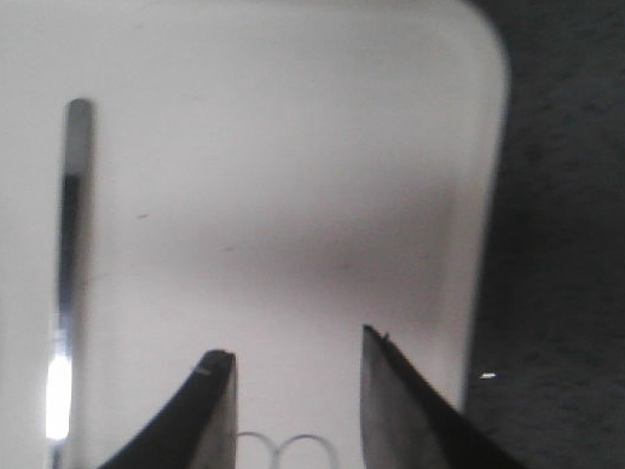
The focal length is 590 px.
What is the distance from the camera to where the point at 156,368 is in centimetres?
21.9

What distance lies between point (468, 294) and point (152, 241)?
0.383 ft

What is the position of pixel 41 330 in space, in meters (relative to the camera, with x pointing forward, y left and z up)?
(0.217, 0.100, -0.035)

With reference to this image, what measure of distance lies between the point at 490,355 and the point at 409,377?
13.5cm

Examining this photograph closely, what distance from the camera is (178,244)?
0.711 ft

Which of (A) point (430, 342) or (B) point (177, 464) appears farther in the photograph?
(A) point (430, 342)

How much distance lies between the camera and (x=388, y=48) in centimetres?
21.2

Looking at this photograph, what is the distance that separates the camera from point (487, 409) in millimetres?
223

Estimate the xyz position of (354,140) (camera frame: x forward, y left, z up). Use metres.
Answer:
(0.215, -0.015, 0.034)

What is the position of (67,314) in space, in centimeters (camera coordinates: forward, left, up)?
(21.7, 9.0, -3.0)

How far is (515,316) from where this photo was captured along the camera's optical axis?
0.221 metres

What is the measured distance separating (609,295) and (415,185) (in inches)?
3.19

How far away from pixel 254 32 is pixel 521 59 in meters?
0.096

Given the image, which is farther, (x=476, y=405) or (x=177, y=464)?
(x=476, y=405)

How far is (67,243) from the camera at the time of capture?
0.706 feet

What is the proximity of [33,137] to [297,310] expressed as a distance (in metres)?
0.115

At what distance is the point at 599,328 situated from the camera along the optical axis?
22.2 centimetres

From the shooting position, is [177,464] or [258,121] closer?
[177,464]

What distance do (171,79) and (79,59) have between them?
3.3 centimetres

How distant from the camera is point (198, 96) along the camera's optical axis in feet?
0.699

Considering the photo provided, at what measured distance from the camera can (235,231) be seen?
217mm
